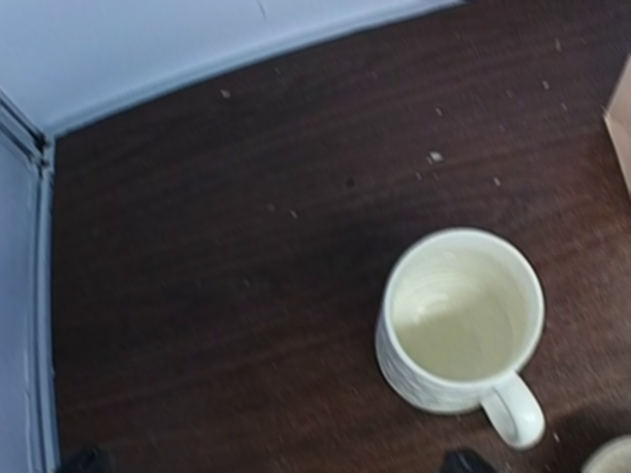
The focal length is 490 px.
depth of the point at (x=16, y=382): 38cm
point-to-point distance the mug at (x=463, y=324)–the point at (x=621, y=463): 14cm
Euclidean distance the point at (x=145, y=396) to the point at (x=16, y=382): 15cm
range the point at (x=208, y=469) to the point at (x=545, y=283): 28cm
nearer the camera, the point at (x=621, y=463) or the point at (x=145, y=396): the point at (x=621, y=463)
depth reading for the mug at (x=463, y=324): 33cm
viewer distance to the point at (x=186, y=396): 35cm
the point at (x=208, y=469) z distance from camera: 32cm
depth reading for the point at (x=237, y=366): 35cm
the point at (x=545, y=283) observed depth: 34cm
